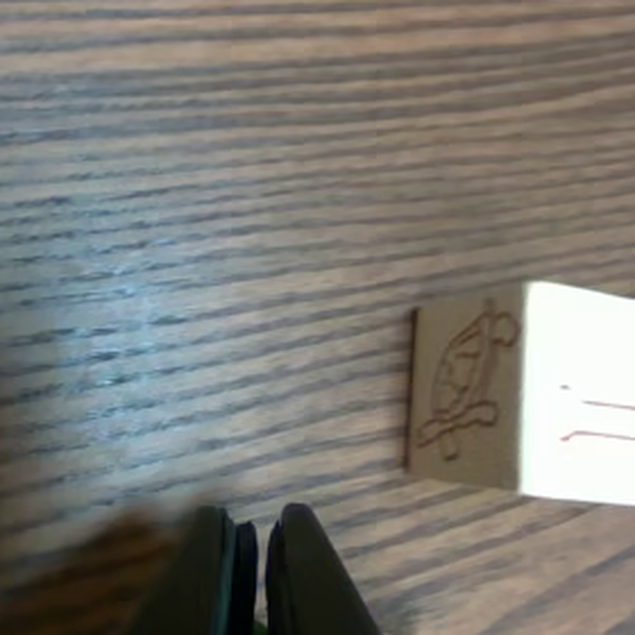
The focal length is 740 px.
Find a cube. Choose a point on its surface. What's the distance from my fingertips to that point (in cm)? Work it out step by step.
Where the fingertips would meet: pixel (226, 545), depth: about 9.5 cm
Cube: pixel (545, 418), depth: about 10.0 cm
Ahead = object depth - fingertip depth = 10.0 - 9.5 = 0.5 cm
Right of the fingertips: about 4.3 cm
Down from the fingertips: about -1.6 cm
Distance = sqrt(ahead^2 + right^2 + down^2) = sqrt(0.5^2 + 4.3^2 + (-1.6)^2) = 4.6 cm
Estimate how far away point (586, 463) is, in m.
0.102
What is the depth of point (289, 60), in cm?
13.2
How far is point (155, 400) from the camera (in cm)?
11.4
